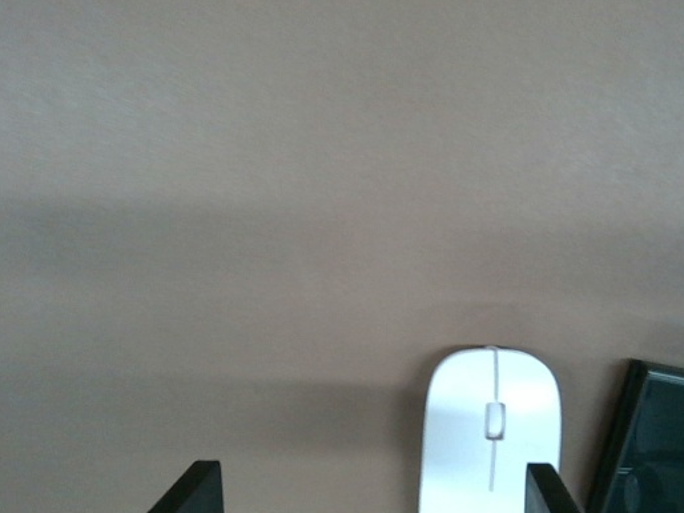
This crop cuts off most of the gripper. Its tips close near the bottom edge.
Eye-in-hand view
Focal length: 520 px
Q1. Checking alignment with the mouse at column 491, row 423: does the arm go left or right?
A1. Right for the mouse at column 491, row 423.

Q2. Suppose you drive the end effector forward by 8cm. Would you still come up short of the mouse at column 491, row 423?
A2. No

